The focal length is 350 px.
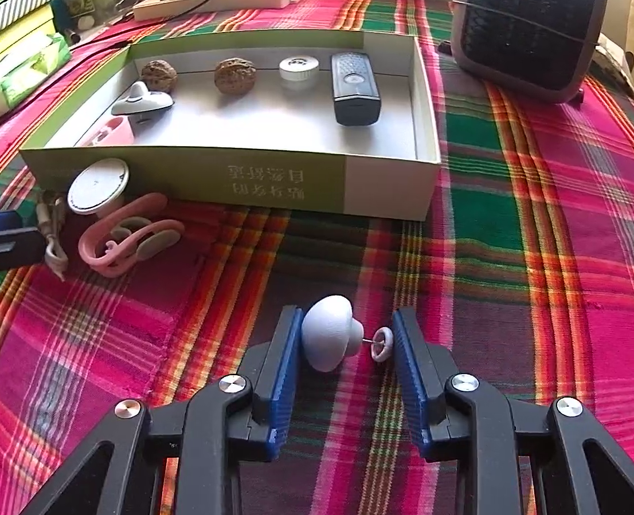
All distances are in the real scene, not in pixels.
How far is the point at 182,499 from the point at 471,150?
20.9 centimetres

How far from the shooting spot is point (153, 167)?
0.15 meters

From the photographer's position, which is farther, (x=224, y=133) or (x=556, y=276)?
(x=224, y=133)

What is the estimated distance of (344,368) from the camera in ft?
0.40

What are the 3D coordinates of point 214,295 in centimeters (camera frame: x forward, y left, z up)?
(14.1, 4.2, -1.6)

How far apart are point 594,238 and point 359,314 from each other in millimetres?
136

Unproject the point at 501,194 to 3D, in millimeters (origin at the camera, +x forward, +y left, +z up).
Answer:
(166, -97, 32)

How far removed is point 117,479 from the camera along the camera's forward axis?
0.164 ft

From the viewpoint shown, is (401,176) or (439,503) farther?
(401,176)

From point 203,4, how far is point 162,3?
78 millimetres

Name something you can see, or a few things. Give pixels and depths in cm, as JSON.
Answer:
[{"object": "dark grilled desktop heater", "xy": [530, 16], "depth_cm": 17.2}, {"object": "black remote", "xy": [355, 87], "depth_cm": 18.4}, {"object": "shallow green-sided cardboard tray", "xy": [289, 188], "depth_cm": 14.9}]

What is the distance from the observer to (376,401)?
0.12m

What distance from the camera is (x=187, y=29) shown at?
1.105 ft

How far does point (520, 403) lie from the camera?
0.07 metres

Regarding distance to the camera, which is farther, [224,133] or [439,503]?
[224,133]

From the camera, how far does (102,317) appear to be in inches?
5.34

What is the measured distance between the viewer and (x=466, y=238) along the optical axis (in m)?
0.15

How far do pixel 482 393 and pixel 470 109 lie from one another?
0.21m
